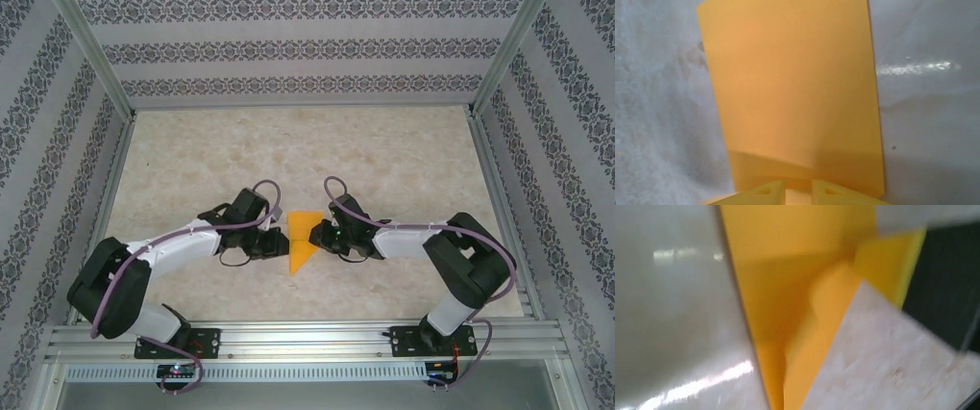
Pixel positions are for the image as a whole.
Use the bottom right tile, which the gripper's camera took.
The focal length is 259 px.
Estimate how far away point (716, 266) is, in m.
0.110
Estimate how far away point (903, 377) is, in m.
0.228
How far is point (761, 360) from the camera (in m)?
0.136
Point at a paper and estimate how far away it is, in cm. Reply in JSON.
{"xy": [792, 281], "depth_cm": 13.5}
